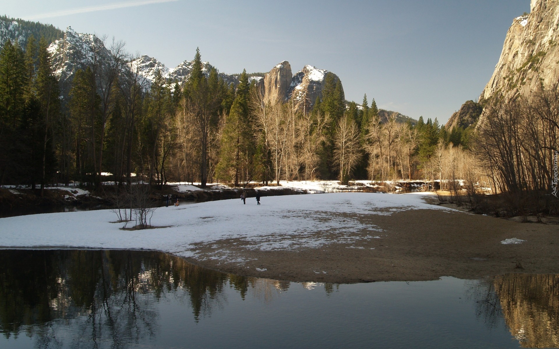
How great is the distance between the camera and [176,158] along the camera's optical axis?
57375 millimetres

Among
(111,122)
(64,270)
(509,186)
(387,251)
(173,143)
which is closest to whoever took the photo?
(64,270)

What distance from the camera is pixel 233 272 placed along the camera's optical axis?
1085cm

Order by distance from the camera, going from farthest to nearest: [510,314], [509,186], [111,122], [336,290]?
1. [111,122]
2. [509,186]
3. [336,290]
4. [510,314]

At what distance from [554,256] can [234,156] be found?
137 feet

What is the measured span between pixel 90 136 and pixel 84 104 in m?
4.69

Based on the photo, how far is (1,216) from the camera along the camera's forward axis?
23797 mm

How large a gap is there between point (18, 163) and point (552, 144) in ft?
154

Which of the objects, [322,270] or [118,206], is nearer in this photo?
[322,270]

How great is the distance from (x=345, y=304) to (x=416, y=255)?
5.89 m

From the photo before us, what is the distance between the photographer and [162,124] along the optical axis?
43.3 meters

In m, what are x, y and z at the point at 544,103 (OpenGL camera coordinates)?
(20.09, 5.38, -25.06)

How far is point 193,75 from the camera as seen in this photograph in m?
78.4

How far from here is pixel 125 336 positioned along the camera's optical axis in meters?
6.50

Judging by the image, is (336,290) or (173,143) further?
(173,143)

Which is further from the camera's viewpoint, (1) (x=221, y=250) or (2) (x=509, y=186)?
(2) (x=509, y=186)

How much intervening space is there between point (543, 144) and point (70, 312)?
1285 inches

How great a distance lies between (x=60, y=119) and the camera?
47.2 meters

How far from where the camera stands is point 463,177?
155 ft

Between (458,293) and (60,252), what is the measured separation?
1481 cm

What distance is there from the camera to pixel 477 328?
22.3 ft

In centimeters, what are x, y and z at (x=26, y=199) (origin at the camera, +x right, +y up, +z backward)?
(-2451, -239, -3206)

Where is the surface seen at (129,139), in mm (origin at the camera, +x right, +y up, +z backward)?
(-17449, 4095, -38562)
